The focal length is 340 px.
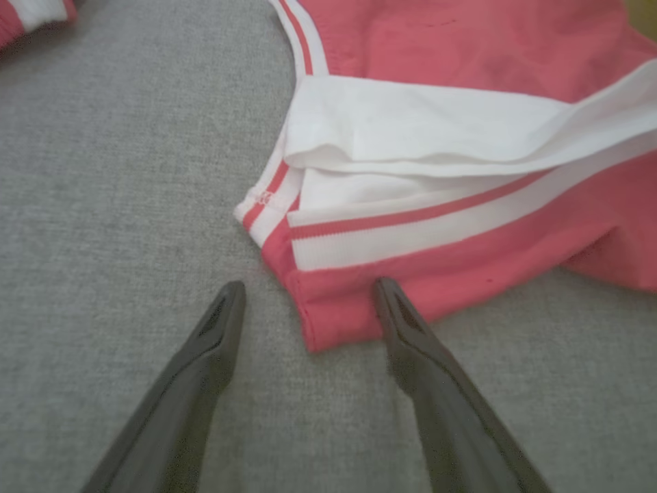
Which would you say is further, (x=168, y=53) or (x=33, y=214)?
(x=168, y=53)

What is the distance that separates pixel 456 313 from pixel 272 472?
7.5 cm

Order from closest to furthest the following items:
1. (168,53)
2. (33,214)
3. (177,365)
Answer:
(177,365) → (33,214) → (168,53)

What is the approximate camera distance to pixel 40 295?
0.086 m

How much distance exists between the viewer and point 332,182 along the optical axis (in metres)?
0.109

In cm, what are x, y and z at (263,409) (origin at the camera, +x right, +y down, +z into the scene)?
(-1.8, 4.4, 8.8)

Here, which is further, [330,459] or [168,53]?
[168,53]

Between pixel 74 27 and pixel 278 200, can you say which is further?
pixel 74 27

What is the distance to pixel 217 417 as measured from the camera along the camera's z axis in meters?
0.084

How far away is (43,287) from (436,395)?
0.106m

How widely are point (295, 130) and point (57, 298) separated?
8.8 cm

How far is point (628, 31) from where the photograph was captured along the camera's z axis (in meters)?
0.220

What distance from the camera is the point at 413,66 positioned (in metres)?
0.169

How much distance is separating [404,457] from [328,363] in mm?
33

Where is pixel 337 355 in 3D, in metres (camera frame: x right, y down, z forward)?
(0.003, 0.032, 0.099)

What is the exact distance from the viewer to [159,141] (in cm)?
11.9

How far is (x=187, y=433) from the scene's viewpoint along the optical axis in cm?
6.0

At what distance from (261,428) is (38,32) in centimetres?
18.6

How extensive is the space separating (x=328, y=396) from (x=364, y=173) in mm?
70

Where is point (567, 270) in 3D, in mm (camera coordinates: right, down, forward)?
(93, 9, 133)

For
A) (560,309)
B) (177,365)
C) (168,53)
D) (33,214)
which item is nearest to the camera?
(177,365)

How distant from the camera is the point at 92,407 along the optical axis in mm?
78

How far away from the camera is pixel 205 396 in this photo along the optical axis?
6.9cm
